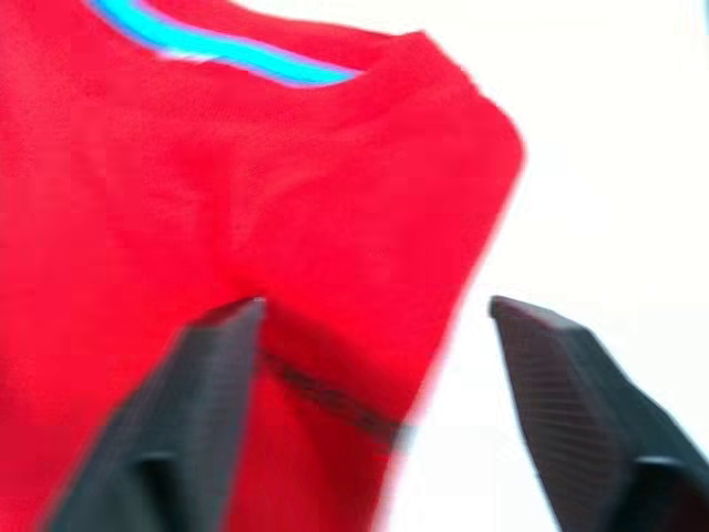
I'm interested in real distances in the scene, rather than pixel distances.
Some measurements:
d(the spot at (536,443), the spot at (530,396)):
1cm.
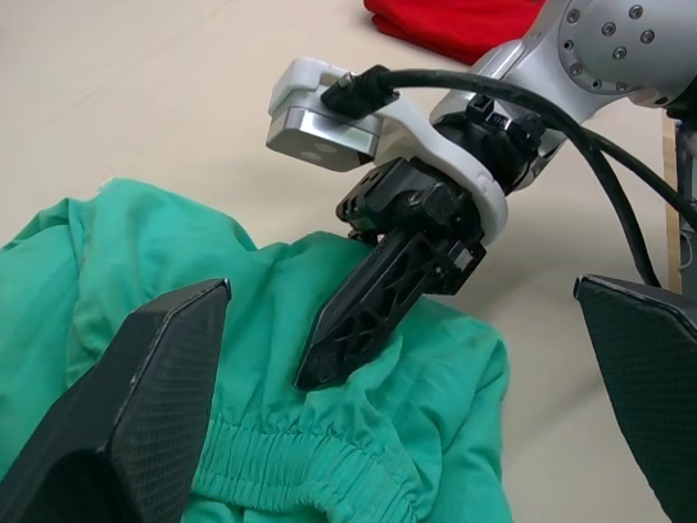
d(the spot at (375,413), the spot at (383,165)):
10cm.
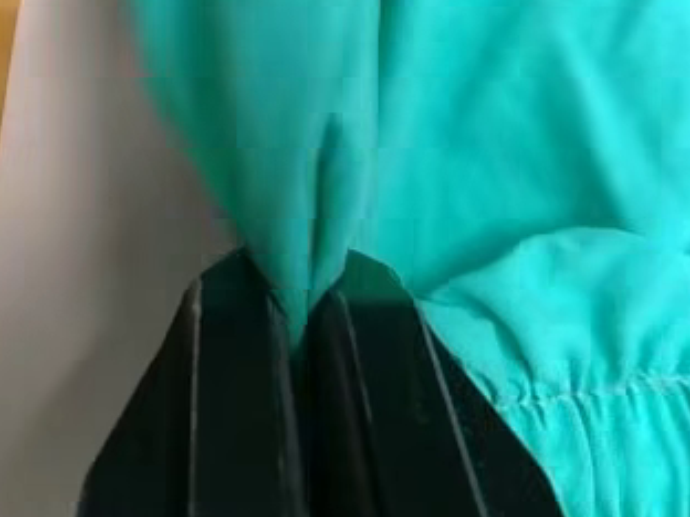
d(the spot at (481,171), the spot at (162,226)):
4cm.
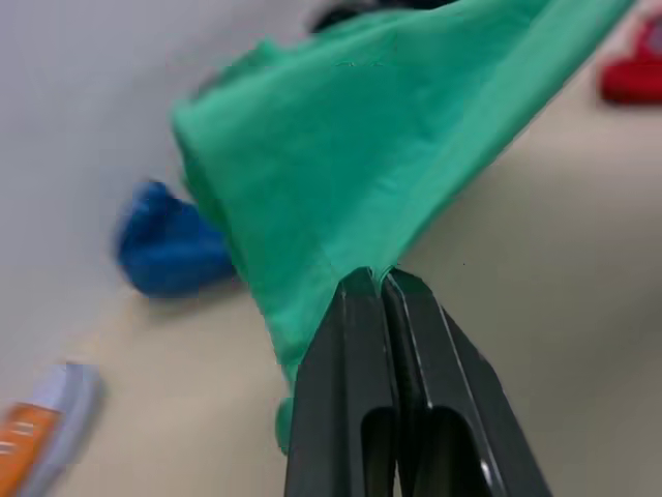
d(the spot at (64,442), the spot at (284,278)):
36cm.
